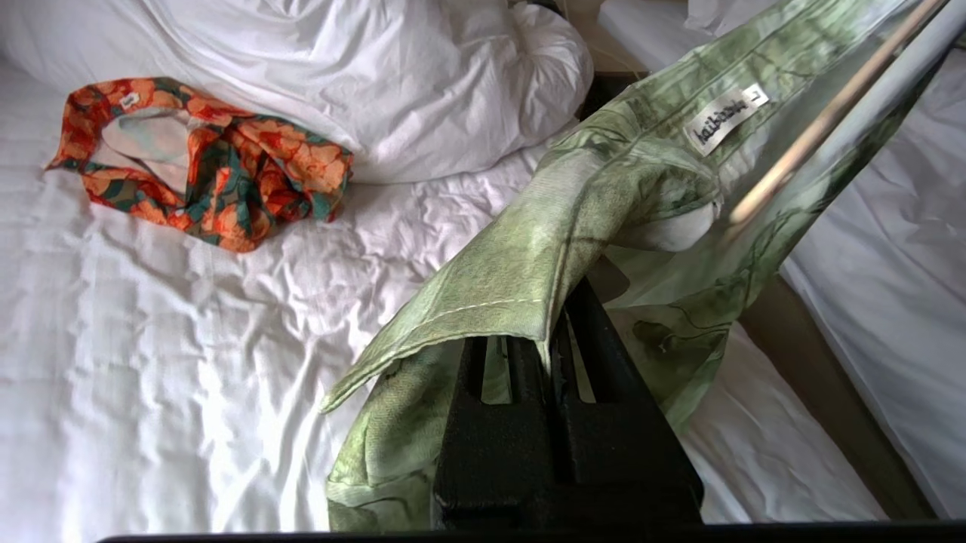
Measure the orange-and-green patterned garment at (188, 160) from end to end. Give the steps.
Actual span ≈ 45.1 cm
Edges: (63, 116), (334, 211)
Span in pixels = √((334 − 63)² + (211 − 116)²) = 287 px
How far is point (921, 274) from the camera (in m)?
1.006
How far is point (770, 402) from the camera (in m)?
0.705
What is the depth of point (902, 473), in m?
1.084
